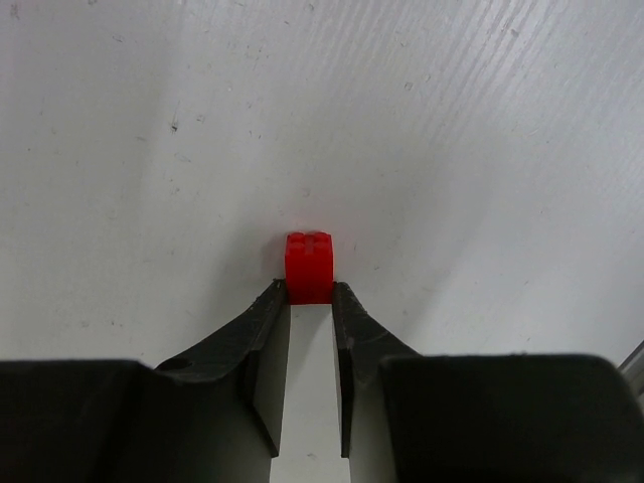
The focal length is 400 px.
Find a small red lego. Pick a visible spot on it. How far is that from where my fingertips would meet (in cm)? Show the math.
Where the fingertips would meet: at (309, 290), depth ~ 14.9 cm
Small red lego: at (309, 252), depth ~ 13.3 cm
Ahead = object depth - fingertip depth = 13.3 - 14.9 = -1.6 cm
Right of the fingertips ~ 0.1 cm
Down from the fingertips ~ -1.5 cm
Straight-line distance = sqrt(ahead**2 + right**2 + down**2) = sqrt((-1.6)**2 + 0.1**2 + (-1.5)**2) = 2.2 cm
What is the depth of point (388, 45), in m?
0.116
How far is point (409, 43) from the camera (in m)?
0.117
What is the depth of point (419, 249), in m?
0.148
